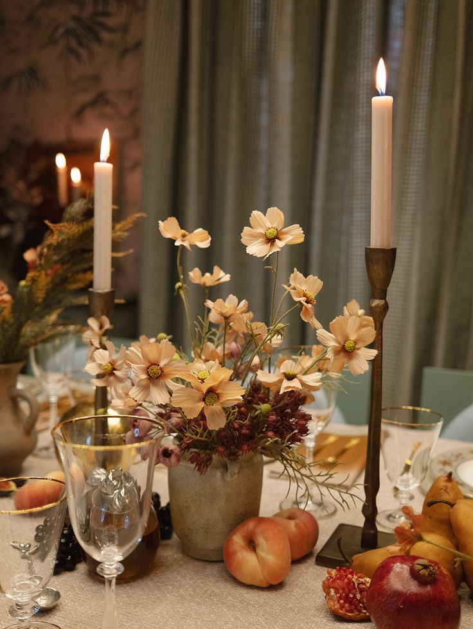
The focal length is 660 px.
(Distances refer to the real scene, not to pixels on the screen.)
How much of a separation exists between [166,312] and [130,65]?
1.14 m

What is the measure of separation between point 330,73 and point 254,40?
0.36 m

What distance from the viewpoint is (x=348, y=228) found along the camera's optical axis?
2.43 meters

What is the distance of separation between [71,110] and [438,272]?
1.90m

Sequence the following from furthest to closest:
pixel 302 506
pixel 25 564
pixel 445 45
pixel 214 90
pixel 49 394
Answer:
pixel 214 90 → pixel 445 45 → pixel 49 394 → pixel 302 506 → pixel 25 564

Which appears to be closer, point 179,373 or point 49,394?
point 179,373

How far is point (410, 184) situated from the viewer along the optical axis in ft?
7.44

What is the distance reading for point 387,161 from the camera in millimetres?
775

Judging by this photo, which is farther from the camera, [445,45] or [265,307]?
[265,307]

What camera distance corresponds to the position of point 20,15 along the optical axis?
126 inches

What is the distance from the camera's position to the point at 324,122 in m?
2.42

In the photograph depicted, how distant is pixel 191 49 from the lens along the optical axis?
2582 millimetres

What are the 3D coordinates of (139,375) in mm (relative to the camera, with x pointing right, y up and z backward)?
(-106, -66, -718)

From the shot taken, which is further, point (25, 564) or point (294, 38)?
point (294, 38)

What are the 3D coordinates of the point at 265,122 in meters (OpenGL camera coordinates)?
(0.11, 0.76, -2.60)

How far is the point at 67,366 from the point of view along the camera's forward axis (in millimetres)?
1244

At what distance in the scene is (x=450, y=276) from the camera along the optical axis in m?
2.29

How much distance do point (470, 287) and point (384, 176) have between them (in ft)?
5.40

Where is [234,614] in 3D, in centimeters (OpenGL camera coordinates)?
(0, -32, -71)

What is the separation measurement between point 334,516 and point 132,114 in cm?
242

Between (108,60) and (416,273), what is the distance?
5.69 feet

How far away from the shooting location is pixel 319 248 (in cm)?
247

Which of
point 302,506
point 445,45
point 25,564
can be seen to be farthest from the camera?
point 445,45
